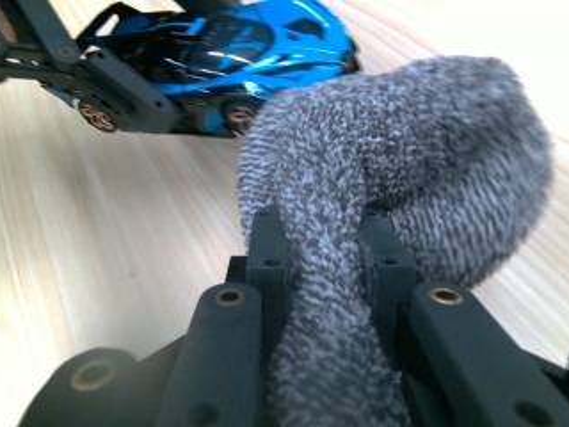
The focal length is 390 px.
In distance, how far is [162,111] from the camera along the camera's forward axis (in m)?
0.154

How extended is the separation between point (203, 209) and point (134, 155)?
7.4 centimetres

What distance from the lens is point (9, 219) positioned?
0.256 meters

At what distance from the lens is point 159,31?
17.2 cm

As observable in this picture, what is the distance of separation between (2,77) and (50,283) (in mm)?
129

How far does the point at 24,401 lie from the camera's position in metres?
0.191

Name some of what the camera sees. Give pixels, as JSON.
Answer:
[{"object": "grey knit sock", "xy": [420, 161]}]

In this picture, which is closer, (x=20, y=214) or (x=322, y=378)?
(x=322, y=378)

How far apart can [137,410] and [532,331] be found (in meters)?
0.160

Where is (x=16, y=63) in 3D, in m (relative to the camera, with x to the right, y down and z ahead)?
(-0.096, -0.054, 0.136)

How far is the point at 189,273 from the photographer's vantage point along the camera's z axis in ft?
0.670

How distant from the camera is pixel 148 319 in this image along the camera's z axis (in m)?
0.197

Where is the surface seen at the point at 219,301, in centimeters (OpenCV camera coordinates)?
(-1.1, 1.6, 6.8)

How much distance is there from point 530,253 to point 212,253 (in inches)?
5.95

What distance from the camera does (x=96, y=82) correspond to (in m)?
0.150

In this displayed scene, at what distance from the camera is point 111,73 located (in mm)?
146

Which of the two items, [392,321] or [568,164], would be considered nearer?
[392,321]

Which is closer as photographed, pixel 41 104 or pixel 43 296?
pixel 43 296
